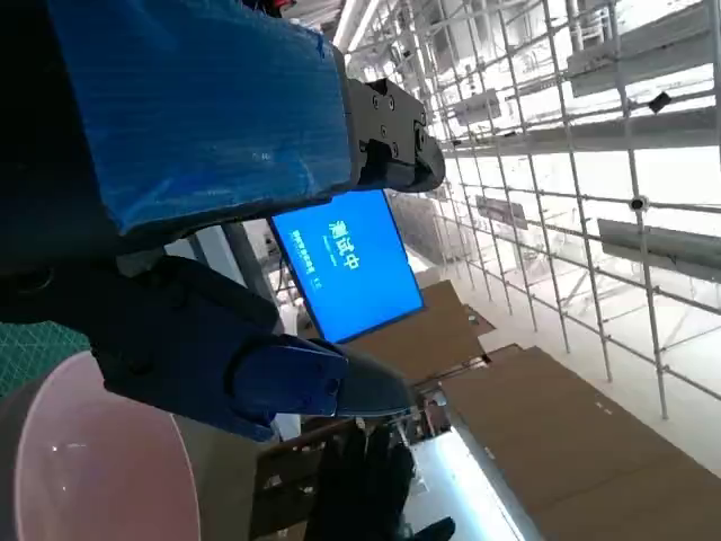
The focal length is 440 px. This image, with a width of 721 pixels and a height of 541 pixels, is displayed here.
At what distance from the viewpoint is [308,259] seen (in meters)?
1.355

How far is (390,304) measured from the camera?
1451mm

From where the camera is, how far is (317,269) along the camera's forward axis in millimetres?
1369

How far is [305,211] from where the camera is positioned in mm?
1310

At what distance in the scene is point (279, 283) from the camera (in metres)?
1.537

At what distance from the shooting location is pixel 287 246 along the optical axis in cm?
133.2
